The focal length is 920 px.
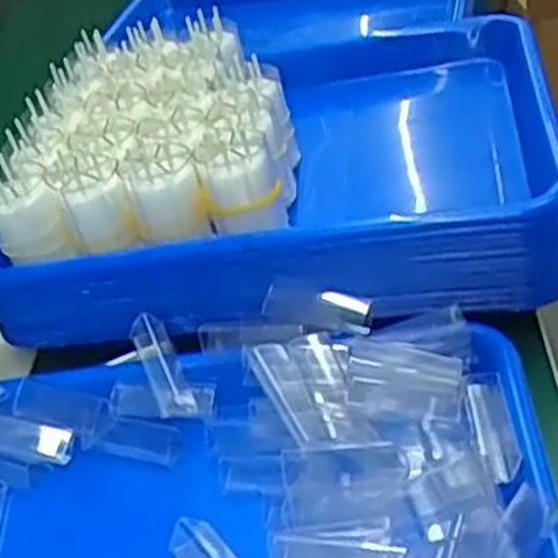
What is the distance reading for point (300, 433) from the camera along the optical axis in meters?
0.42

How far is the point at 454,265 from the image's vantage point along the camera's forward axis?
46.1 centimetres

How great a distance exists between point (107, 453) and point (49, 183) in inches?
5.67

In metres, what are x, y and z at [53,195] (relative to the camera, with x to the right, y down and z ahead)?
(-0.118, -0.044, 0.483)

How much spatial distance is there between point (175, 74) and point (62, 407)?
0.687 feet

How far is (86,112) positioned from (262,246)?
15.0 centimetres

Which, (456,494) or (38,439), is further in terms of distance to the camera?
(38,439)

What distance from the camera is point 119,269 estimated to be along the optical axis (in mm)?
477

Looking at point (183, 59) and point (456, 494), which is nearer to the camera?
point (456, 494)

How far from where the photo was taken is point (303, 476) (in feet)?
1.36

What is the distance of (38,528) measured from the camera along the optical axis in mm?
447

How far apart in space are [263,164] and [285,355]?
9.9cm

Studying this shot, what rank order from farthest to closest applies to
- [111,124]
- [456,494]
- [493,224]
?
[111,124]
[493,224]
[456,494]

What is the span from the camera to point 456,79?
2.024 ft

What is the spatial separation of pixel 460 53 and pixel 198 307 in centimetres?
26.5

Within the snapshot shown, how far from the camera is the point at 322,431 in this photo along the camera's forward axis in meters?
0.42

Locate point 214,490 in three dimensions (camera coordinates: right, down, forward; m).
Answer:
(-0.031, 0.101, 0.440)

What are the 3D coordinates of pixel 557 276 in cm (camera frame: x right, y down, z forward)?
(14.2, -0.1, 46.7)

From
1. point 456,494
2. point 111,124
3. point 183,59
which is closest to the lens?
point 456,494

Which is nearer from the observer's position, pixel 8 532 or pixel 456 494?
pixel 456 494

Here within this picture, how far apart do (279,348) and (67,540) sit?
136 mm

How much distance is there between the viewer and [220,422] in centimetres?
46.3

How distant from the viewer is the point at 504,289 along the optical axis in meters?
0.47
